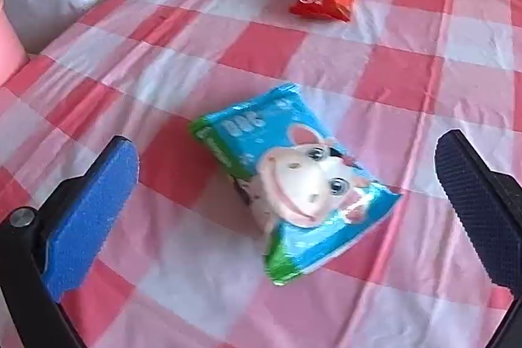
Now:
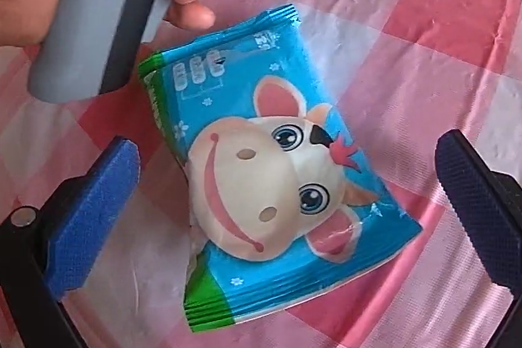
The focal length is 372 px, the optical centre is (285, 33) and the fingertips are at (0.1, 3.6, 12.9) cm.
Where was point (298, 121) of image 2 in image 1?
[320, 145]
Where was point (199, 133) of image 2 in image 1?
[260, 158]
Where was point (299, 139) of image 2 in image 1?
[323, 154]
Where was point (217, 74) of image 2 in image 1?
[260, 125]
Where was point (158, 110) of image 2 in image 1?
[221, 150]
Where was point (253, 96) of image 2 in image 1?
[288, 135]
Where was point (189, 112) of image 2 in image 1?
[249, 147]
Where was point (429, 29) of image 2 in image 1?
[383, 93]
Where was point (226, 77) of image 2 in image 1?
[267, 126]
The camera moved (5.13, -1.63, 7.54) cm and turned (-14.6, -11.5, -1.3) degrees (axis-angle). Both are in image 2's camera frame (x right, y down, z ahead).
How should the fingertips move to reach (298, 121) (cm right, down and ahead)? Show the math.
Same point in image 1: (320, 145)
Lens distortion: small
Without the rotation = (320, 145) rotated by (14.6, 11.5, 1.3) degrees = (393, 51)
Parallax in x = 393 - 298 = 95 px
Pixels from centre = 393 - 285 = 108 px
Depth = (focal length * move right - pixels from centre * move ahead) / parallax = (372 * 5.13 - 108 * 7.54) / 95 = (1908.36 - 814.32) / 95 = 1094.04 / 95 = 11.5 cm
Right of the camera = (x - centre x) * depth / focal length = (298 - 285) * 11.5 / 372 = 0.4 cm
Down from the camera = (y - centre y) * depth / focal length = (121 - 33) * 11.5 / 372 = 2.7 cm
From the fingertips = (right, down, depth) - fingertips = (0.4, 2.7, 11.5) - (0.1, 3.6, 12.9) = (0.3, -0.9, -1.4) cm
Between the fingers? maybe
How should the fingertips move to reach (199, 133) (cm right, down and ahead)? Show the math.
Same point in image 1: (260, 158)
Lens distortion: small
Without the rotation = (260, 158) rotated by (14.6, 11.5, 1.3) degrees = (333, 59)
Parallax in x = 333 - 199 = 134 px
Pixels from centre = 333 - 285 = 48 px
Depth = (focal length * move right - pixels from centre * move ahead) / parallax = (372 * 5.13 - 48 * 7.54) / 134 = (1908.36 - 361.92) / 134 = 1546.44 / 134 = 11.5 cm
Right of the camera ≈ -2.8 cm
Down from the camera ≈ 3.3 cm
From the fingertips = (right, down, depth) - fingertips = (-2.8, 3.3, 11.5) - (0.1, 3.6, 12.9) = (-2.9, -0.3, -1.4) cm
Between the fingers? maybe
